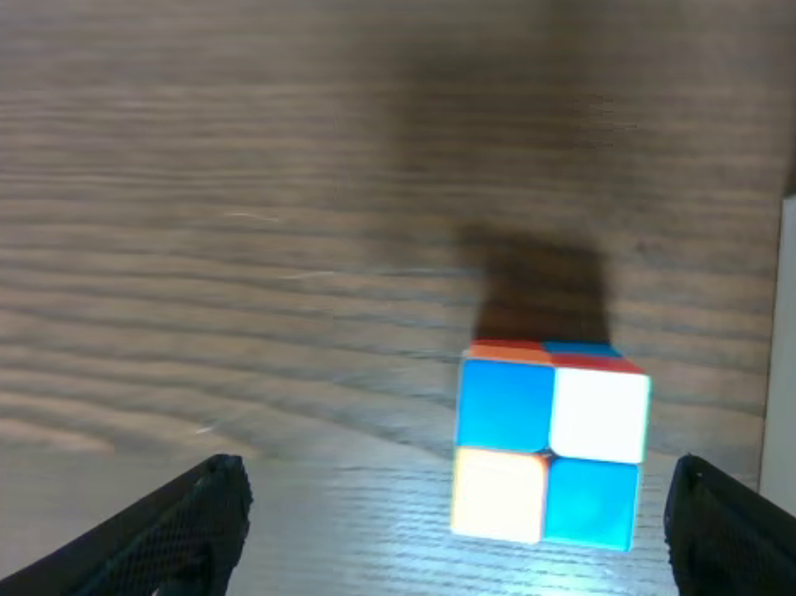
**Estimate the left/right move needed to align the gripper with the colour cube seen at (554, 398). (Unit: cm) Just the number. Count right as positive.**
3.0

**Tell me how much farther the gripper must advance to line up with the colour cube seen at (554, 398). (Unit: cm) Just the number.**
5.1

